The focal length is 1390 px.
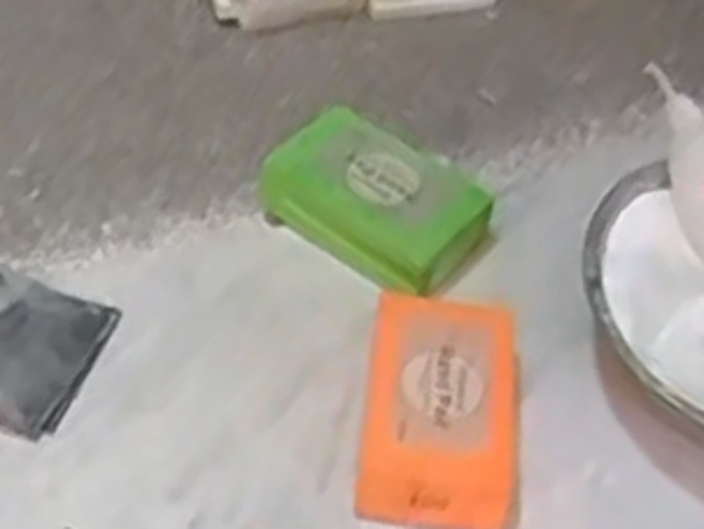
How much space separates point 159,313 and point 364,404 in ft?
0.331

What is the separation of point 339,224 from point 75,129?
15.8 cm

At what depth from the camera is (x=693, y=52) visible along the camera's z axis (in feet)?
2.725

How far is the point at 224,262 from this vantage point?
0.638 metres

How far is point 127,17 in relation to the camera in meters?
0.773

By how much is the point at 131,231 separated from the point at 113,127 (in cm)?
6.7

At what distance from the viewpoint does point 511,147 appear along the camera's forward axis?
0.726 meters

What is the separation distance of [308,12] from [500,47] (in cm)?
11.1

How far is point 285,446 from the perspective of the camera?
0.578 meters

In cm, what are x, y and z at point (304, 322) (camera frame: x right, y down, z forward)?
(-2.1, 2.5, 61.8)

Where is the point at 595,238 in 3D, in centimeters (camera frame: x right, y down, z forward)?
(10.3, -1.1, 59.3)

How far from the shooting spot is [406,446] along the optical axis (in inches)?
21.76

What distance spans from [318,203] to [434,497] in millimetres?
154

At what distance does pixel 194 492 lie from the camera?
0.566m

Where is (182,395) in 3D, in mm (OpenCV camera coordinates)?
(-71, 54, 591)

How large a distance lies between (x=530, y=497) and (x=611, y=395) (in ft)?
0.222

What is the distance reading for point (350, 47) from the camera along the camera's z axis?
778mm

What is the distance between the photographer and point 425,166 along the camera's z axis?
0.661 meters
